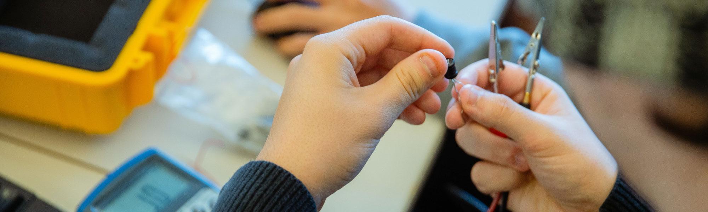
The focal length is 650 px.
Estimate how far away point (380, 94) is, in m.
0.269
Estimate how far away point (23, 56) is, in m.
0.324
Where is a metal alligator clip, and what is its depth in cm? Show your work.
Location: (533, 61)
Edge pixels: (524, 106), (541, 17)
Span in the image = √((541 - 524)² + (106 - 17)²) = 91 px
Physical span ≈ 4.3 cm
Depth = focal length × physical span / span in the image = 650 × 4.3 / 91 = 30.7 cm
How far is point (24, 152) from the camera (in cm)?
34.4
